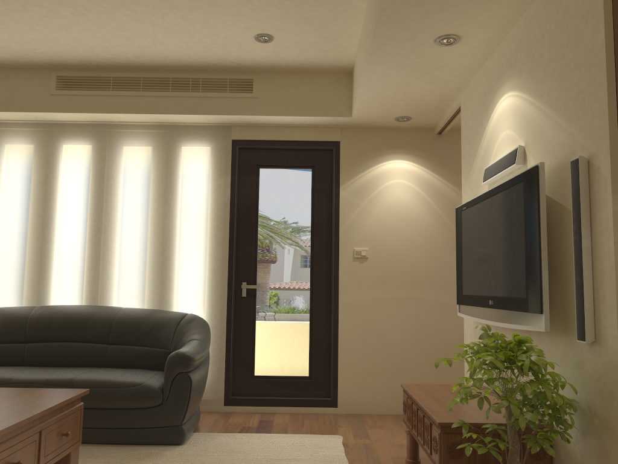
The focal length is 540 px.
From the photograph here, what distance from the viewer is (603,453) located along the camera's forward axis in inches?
81.4

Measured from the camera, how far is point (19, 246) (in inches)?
192

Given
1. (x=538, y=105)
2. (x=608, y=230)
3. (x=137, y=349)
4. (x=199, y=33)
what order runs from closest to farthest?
(x=608, y=230) → (x=538, y=105) → (x=199, y=33) → (x=137, y=349)

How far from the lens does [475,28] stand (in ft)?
10.1

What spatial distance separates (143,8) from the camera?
368 cm

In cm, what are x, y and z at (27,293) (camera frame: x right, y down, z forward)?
(-254, 55, 483)

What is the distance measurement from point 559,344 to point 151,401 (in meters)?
2.66

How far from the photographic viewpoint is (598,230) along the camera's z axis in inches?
83.7

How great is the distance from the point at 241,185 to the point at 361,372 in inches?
79.7

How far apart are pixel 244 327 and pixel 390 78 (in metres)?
2.49

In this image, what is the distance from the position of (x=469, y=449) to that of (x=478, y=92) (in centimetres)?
244

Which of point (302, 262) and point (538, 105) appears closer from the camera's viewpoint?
point (538, 105)

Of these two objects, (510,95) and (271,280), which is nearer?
(510,95)

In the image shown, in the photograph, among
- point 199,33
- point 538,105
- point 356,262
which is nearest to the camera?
point 538,105

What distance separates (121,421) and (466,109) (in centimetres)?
332

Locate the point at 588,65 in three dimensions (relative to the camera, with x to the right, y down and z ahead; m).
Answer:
(1.16, -0.69, 2.22)

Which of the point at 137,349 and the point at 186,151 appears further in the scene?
the point at 186,151

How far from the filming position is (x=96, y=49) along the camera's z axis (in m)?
4.34

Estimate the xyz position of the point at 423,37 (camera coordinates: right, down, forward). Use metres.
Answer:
(0.68, -1.16, 3.20)

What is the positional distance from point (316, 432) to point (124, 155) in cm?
298

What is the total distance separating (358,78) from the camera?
4099 millimetres

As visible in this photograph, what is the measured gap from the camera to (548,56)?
8.51 feet

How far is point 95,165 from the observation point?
4947 mm
